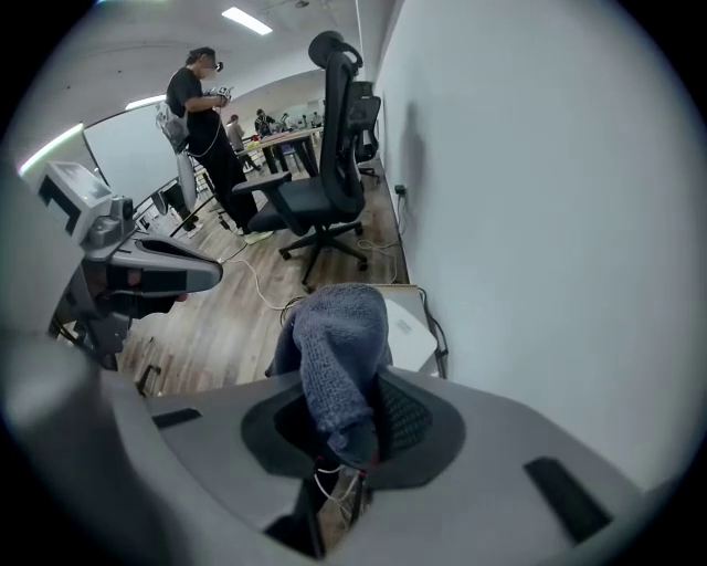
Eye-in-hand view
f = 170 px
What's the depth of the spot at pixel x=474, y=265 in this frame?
Its depth is about 0.288 metres.

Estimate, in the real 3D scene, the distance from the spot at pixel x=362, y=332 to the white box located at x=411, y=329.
Roughly 0.319 metres in a straight line.

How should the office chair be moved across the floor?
Push it gently by the backrest so it rolls on its wheels, keeping clear of the cables.

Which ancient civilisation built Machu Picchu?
The Inca

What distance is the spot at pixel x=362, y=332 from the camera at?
Somewhere near 0.089 metres.

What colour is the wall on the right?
White

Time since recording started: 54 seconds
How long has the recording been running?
54 seconds

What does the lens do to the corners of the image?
It leaves them dark

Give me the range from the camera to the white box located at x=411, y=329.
Somewhere near 0.372 metres.

